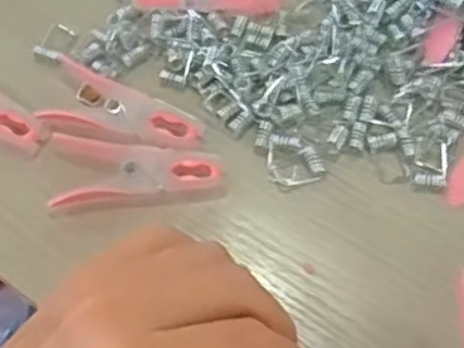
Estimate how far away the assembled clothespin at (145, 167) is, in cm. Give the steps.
Opposite edges: (60, 153), (216, 156)
Physical size ≈ 7.2 cm
Size in the image = √((216 - 60)² + (156 - 153)²) = 156 px
Focal length ≈ 700 px
Distance = focal length · physical size / size in the image = 700 · 7.2 / 156 = 32.3 cm
